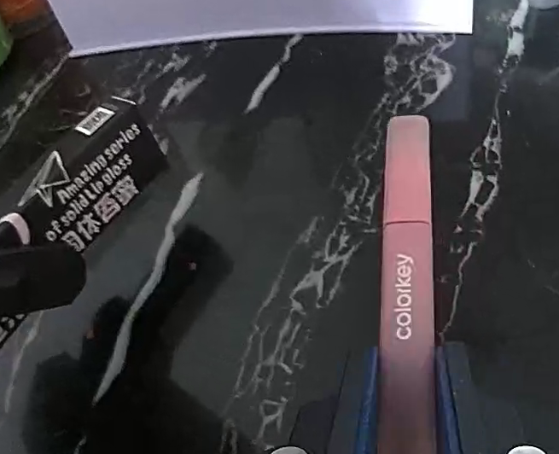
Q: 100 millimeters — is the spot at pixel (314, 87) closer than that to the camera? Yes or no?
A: no
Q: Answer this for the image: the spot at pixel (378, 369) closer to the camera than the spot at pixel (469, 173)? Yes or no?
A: yes
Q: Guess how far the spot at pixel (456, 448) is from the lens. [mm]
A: 81 millimeters
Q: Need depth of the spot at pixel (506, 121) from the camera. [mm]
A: 175 millimeters
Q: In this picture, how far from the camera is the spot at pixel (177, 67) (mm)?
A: 246 millimeters
